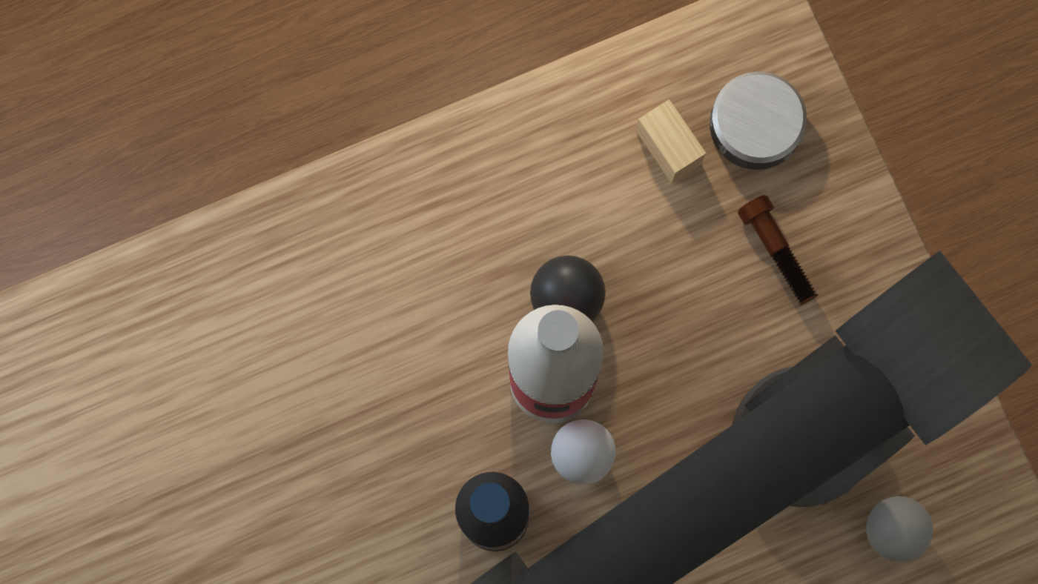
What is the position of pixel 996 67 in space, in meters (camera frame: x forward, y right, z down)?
(2.380, 0.630, -0.296)

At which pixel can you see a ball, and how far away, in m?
(569, 285), 1.561 m

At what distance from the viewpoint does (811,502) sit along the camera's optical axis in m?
1.561

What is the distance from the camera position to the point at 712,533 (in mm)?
1312

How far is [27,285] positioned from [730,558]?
67.7 centimetres

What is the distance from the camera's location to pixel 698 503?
1307 millimetres

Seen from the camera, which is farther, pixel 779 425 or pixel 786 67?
pixel 786 67

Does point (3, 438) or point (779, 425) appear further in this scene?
point (3, 438)

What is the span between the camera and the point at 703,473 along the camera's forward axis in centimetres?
130.9

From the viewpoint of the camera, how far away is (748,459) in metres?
1.290

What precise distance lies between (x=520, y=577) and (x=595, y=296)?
28.8cm

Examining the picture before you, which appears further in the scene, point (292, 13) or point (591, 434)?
point (292, 13)

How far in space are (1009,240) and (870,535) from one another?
0.897 meters

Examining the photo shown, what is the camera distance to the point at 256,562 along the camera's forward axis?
5.208ft

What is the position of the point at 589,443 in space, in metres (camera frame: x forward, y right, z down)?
(1.548, 0.060, 0.130)

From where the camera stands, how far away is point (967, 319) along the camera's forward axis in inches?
48.34

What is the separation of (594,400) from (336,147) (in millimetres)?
863

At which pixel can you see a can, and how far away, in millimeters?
(758, 120), 1618 millimeters

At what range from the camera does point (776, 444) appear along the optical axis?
128.0 centimetres
